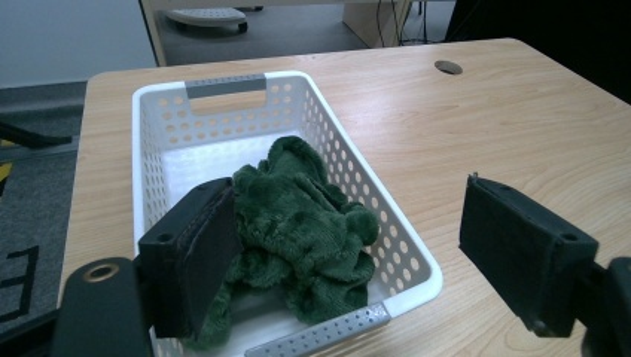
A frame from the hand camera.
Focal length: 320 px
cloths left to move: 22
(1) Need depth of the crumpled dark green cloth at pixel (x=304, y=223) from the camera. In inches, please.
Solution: 8 inches
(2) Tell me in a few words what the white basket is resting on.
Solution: a wooden table
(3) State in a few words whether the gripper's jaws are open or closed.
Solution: open
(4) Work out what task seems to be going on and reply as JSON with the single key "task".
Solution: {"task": "picking up the green cloth from the basket or placing it there"}
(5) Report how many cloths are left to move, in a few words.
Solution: 22 cloths
